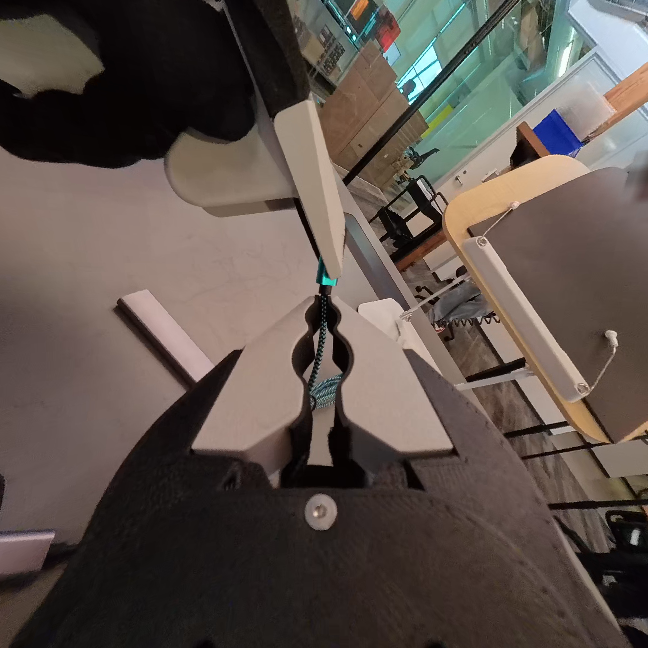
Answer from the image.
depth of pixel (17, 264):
15.7 centimeters
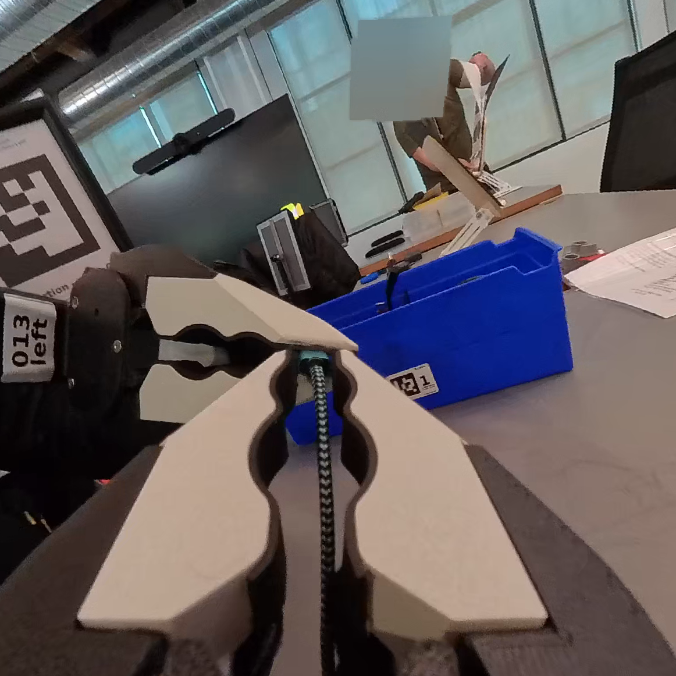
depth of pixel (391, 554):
6.9 centimeters
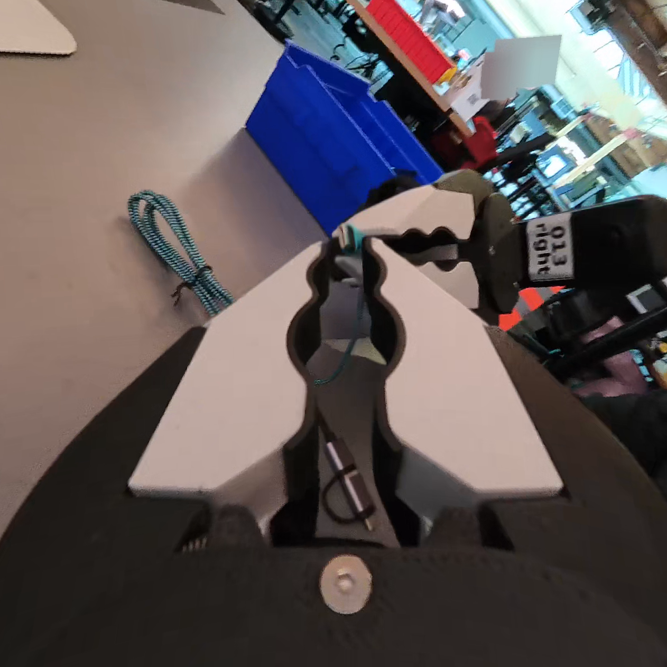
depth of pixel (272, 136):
44.4 centimeters
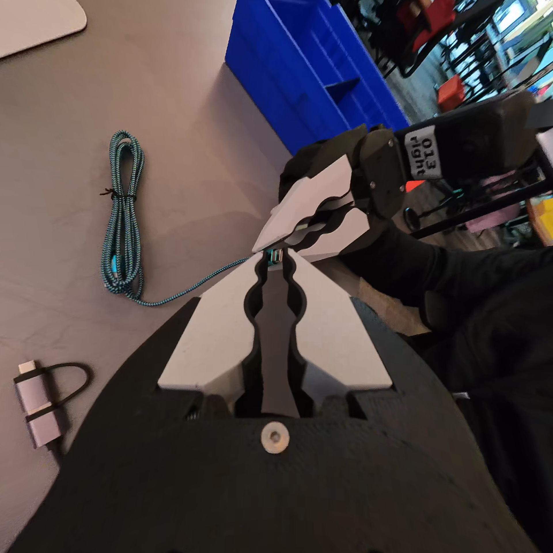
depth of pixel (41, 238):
18.9 centimeters
